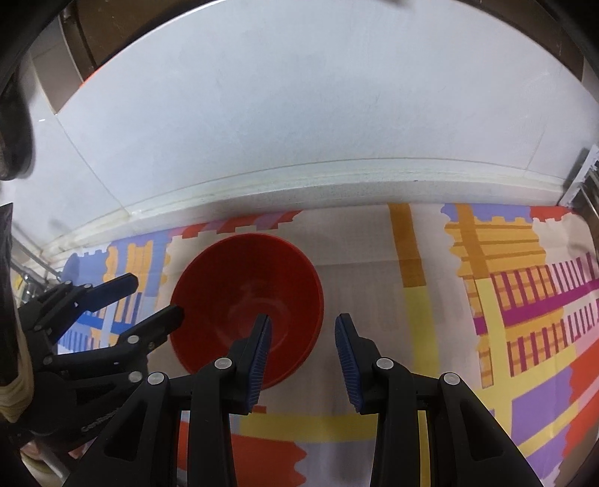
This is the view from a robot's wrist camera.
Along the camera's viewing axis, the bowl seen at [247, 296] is 19.7 centimeters out.
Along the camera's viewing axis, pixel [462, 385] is 5.6 centimeters out.
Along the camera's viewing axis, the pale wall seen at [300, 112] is 17.0 centimeters out.
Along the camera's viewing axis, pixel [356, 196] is 23.5 centimeters out.
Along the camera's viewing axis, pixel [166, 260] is 25.5 centimeters out.
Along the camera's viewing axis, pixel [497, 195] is 21.4 centimeters out.
